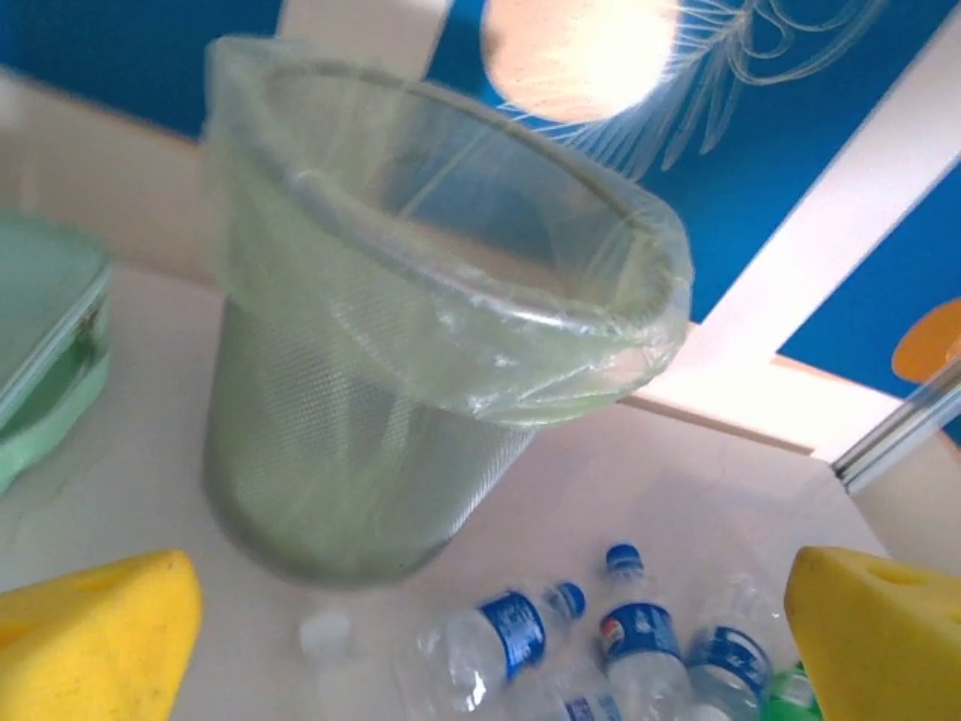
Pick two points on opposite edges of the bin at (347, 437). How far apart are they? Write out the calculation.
Actual size ≈ 25.8 cm
Edge pixels: (224, 310), (689, 310)
Apparent size = 689 − 224 = 465 px
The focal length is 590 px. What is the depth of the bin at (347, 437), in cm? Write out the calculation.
Depth = focal length × actual size ÷ apparent size = 590 × 25.8 ÷ 465 = 32.7 cm
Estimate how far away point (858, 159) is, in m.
0.603
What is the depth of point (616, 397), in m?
0.323
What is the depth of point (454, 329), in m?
0.244
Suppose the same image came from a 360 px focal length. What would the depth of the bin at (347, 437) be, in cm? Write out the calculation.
Depth = focal length × actual size ÷ apparent size = 360 × 25.8 ÷ 465 = 20.0 cm
